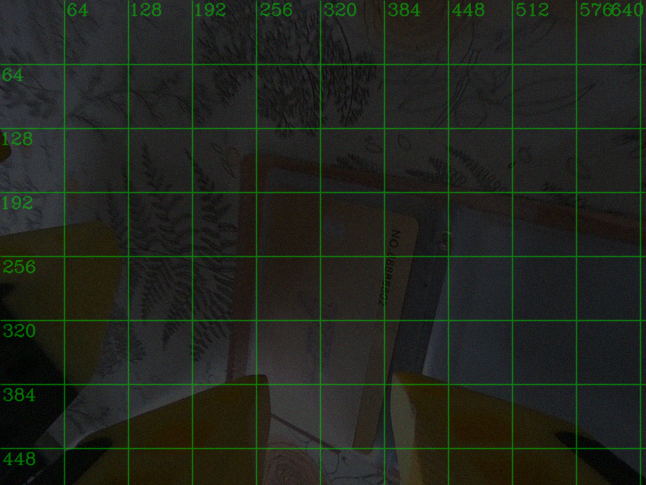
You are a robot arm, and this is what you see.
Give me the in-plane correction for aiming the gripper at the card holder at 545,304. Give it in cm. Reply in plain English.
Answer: To center the card holder at 545,304 on the tool axis, the gripper moves 6.0 centimeters to the right and 1.0 centimeters up.
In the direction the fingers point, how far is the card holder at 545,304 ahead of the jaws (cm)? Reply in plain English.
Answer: Counting only the direction the gripper points, the card holder at 545,304 is ahead of the jaw tips by 2.1 centimeters.
